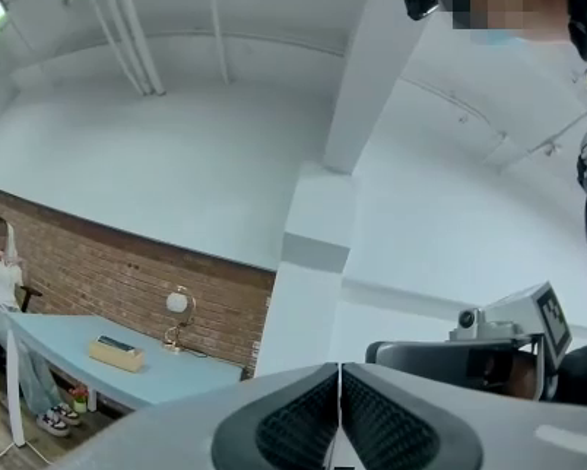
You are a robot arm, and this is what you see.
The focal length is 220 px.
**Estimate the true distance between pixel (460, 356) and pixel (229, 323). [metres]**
1.63

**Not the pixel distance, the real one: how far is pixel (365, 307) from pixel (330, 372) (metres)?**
1.58

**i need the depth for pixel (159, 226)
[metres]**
1.59

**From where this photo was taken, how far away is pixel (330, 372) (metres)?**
0.09

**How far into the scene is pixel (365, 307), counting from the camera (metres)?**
1.51

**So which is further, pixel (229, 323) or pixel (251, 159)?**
pixel (251, 159)

